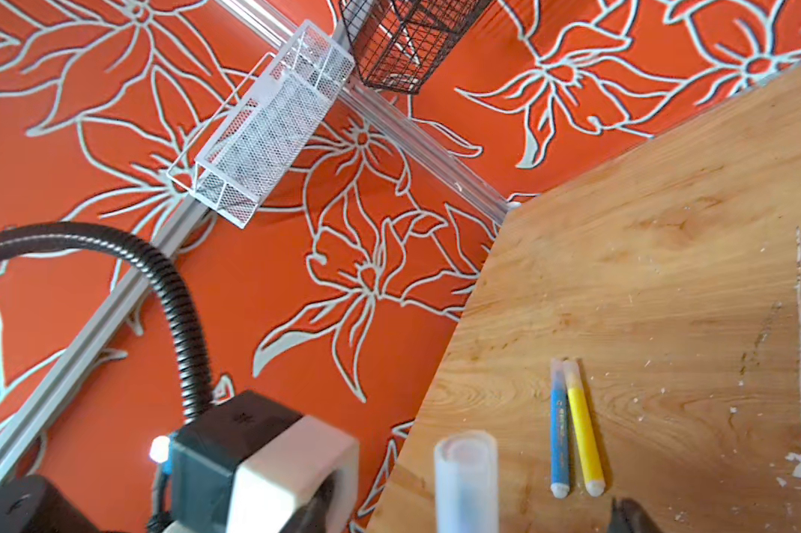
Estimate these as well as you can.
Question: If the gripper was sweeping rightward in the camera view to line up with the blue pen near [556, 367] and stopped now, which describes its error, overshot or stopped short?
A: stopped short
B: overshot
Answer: A: stopped short

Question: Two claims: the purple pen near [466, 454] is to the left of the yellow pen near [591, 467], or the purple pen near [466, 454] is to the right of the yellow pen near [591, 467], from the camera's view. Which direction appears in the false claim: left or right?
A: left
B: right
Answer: B: right

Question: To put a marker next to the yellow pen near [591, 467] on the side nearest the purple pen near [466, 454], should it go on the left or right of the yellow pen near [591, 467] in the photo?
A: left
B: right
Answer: A: left

